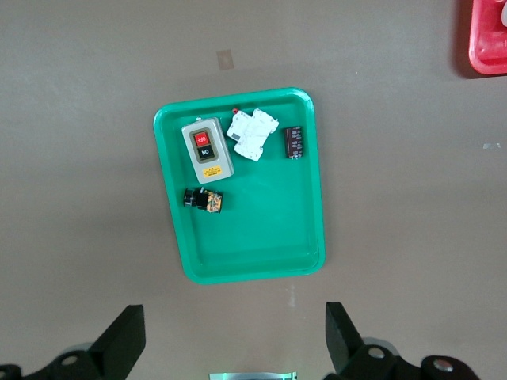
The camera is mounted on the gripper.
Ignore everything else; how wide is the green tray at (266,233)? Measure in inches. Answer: ~10 in
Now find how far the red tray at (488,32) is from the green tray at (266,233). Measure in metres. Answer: ~0.48 m
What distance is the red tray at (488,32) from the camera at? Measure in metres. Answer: ~0.47 m
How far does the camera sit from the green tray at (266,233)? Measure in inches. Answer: ~23 in
